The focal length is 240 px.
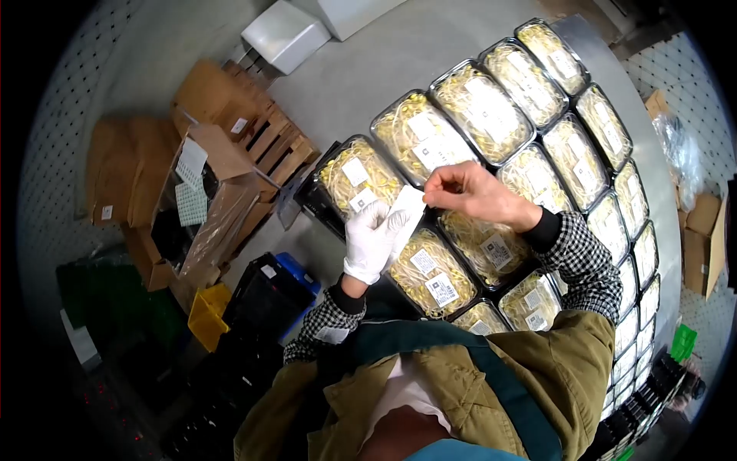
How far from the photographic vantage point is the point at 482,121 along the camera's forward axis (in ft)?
1.082

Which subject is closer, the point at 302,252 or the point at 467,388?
the point at 467,388

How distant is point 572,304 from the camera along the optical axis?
24.2cm

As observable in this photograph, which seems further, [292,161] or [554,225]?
[292,161]

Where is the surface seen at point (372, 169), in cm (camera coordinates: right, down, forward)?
(-1.4, -10.5, 37.9)

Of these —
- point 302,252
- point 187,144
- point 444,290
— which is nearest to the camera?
point 444,290

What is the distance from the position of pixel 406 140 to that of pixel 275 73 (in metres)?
1.655

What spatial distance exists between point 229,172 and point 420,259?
0.883 m

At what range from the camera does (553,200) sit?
13.68 inches

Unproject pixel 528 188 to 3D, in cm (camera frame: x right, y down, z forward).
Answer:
(25.9, -7.9, 35.5)

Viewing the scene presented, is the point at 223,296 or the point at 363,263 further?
the point at 223,296

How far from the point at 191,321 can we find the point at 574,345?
7.801 feet

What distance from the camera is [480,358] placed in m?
0.239

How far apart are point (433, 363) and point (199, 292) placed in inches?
79.23

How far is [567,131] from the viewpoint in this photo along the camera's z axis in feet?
1.052

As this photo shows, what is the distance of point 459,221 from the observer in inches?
15.11

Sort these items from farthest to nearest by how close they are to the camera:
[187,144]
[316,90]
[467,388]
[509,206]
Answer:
[316,90]
[187,144]
[509,206]
[467,388]

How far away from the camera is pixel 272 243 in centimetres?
153.9

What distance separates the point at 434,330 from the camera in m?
0.315

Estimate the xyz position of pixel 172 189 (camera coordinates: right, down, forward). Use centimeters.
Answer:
(-107.1, -22.8, 85.3)

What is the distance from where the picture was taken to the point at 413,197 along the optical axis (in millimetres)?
289

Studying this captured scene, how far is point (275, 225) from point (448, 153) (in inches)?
56.80

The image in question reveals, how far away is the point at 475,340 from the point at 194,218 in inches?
46.76
